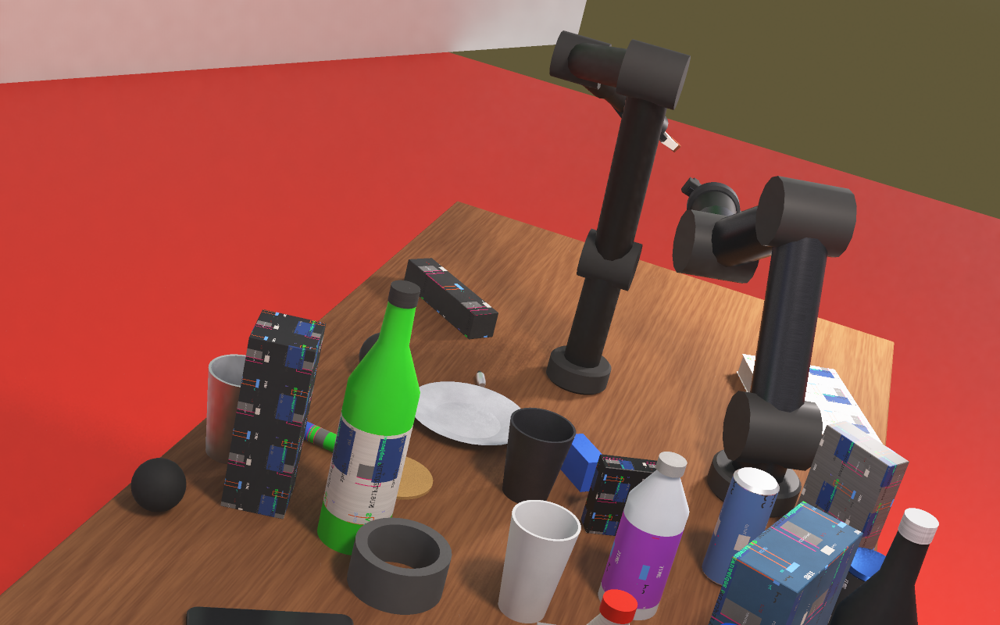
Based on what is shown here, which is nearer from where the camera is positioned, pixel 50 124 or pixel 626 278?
pixel 626 278

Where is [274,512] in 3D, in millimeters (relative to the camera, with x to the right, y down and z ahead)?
(-244, 216, 1508)

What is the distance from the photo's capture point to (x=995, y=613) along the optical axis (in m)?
3.028

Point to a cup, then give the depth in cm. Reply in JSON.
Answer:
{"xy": [535, 453], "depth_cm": 160.8}

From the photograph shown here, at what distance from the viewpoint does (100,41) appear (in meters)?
4.861

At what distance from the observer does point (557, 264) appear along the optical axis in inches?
93.05

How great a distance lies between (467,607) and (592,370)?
0.566 meters

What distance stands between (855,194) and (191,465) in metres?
4.586

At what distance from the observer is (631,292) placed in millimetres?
2325

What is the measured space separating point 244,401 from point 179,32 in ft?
12.887

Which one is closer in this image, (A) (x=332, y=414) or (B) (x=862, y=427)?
(A) (x=332, y=414)

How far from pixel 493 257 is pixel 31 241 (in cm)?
175.8

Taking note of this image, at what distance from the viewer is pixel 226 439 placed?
156.7 centimetres

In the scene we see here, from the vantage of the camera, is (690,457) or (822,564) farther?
(690,457)

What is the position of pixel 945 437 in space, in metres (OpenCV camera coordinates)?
(1.212, 0.339, 3.793)

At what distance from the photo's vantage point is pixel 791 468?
1.753m

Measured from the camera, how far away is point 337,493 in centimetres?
145.9

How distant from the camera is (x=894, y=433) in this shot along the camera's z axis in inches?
147.12
